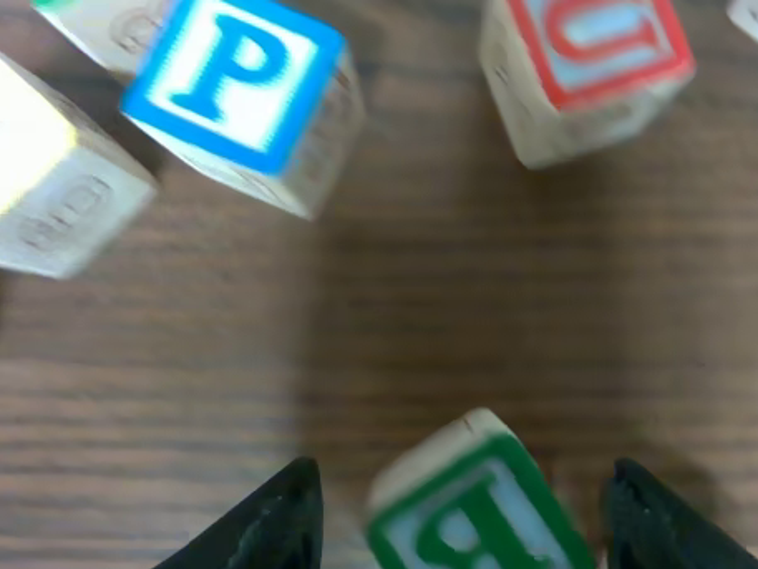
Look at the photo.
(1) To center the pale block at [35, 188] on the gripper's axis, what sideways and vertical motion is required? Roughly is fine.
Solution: left by 7 centimeters and up by 5 centimeters
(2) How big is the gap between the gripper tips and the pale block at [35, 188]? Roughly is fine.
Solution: 9 centimeters
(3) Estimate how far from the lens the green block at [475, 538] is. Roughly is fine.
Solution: 8 centimeters
